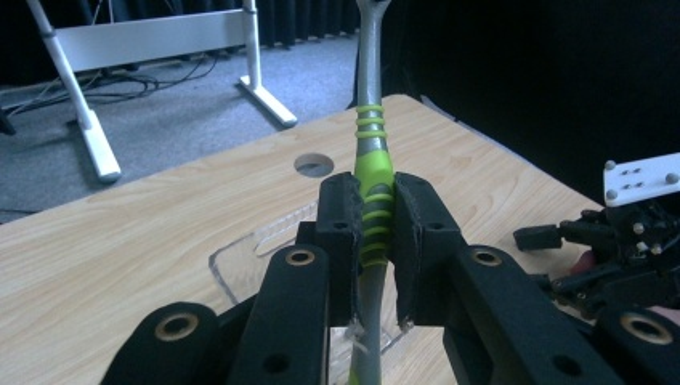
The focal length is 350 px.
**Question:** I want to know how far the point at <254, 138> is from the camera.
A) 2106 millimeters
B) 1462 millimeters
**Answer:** B

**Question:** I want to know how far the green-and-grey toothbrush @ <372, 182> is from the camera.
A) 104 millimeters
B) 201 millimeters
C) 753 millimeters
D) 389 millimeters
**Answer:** A

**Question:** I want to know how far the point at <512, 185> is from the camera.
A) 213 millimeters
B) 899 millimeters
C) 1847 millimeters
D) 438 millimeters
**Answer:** D

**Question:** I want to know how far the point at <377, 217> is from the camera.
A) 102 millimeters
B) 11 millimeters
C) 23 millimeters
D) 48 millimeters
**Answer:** A

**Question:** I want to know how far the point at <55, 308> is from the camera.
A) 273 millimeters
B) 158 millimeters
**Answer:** A

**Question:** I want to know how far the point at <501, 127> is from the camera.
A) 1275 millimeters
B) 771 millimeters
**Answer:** A

